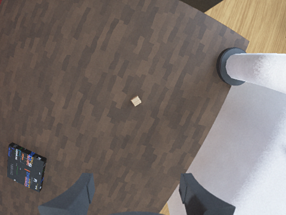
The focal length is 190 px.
Report the depth value at the box located at column 25, row 167.
a. 433 mm
b. 895 mm
Answer:
a
Compute the depth of point column 47, row 150 in camera coordinates.
a. 224 mm
b. 447 mm
Answer:
b
Please tell me whether point column 255, row 153 or the block located at column 136, row 100 is farther from the camera.
a. point column 255, row 153
b. the block located at column 136, row 100
Answer:
a
Where along the depth axis is point column 243, row 193, counting from the camera?
a. 328 mm
b. 97 mm
c. 602 mm
d. 178 mm
Answer:
c
What depth does the camera see point column 59, row 167 at?
a. 2048 mm
b. 4324 mm
c. 460 mm
d. 971 mm
Answer:
c
quick q: point column 203, row 88 under 200 mm from the cam?
a. No
b. Yes
Answer:
a
Depth estimate for point column 160, row 122, please.
a. 696 mm
b. 1094 mm
c. 1718 mm
d. 443 mm
Answer:
d
What is the depth value of point column 270, row 200?
a. 674 mm
b. 467 mm
Answer:
b
